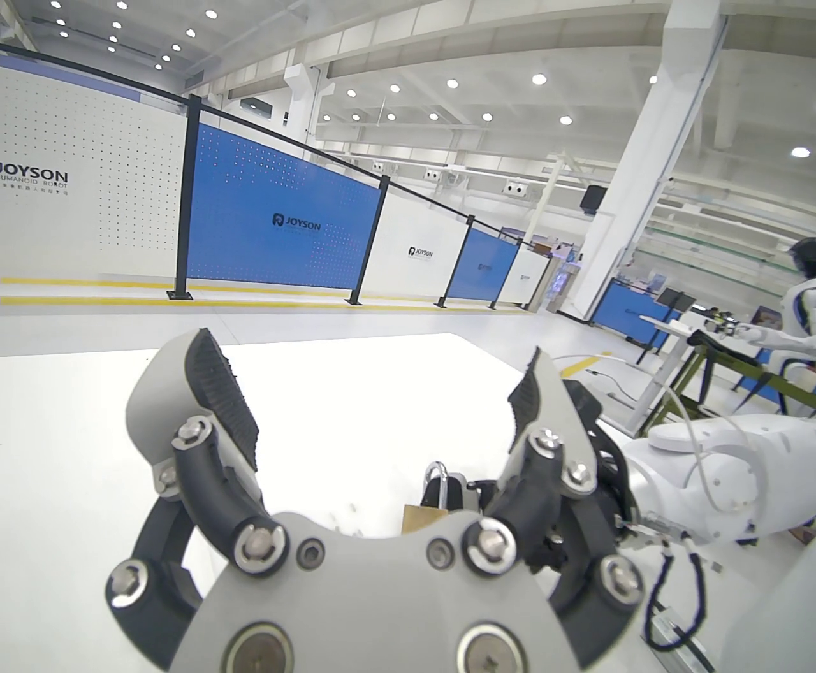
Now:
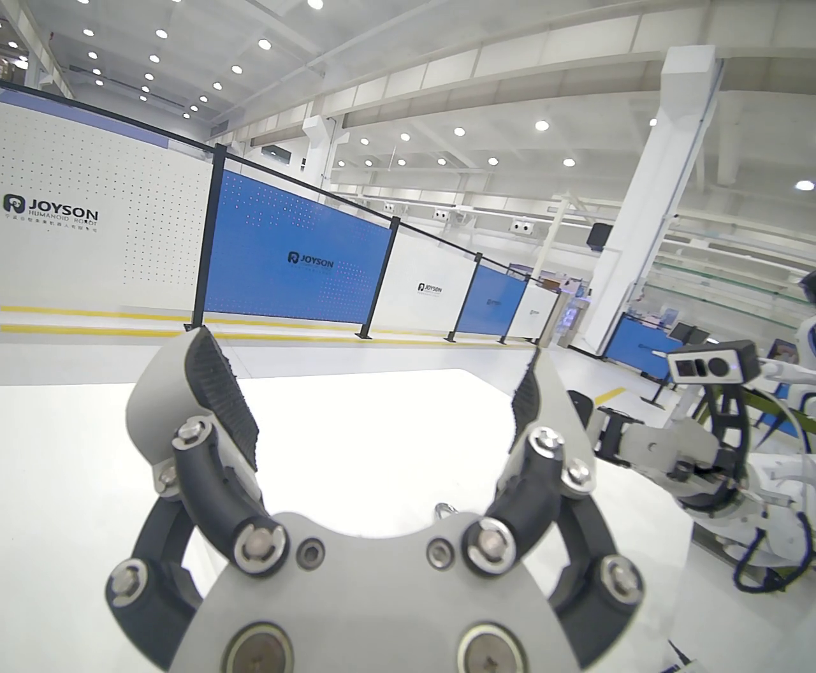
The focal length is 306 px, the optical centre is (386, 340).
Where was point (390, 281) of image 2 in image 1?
[380, 245]
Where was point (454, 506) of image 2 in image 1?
[445, 465]
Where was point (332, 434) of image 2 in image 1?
[323, 399]
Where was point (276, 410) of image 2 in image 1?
[266, 377]
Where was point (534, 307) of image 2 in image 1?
[525, 272]
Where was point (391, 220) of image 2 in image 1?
[381, 180]
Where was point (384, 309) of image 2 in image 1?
[374, 274]
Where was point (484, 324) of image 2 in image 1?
[475, 289]
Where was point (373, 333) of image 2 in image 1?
[363, 299]
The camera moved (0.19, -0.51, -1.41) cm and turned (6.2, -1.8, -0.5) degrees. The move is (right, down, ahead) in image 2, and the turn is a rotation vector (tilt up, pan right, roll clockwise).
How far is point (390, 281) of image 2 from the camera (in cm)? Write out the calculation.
Same point in image 1: (380, 245)
Lens distortion: small
With the camera's turn undone = (380, 245) rotated by (-6.2, 1.8, 0.5) degrees = (390, 280)
Parallax in y = 280 - 281 = -1 px, too small to triangulate
Depth: about 296.4 cm
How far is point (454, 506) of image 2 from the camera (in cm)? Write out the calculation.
Same point in image 1: (445, 465)
Lens distortion: small
With the camera's turn undone = (445, 465) rotated by (-6.2, 1.8, 0.5) degrees = (457, 507)
Parallax in x = 457 - 454 = 3 px, too small to triangulate
Depth: about 38.0 cm
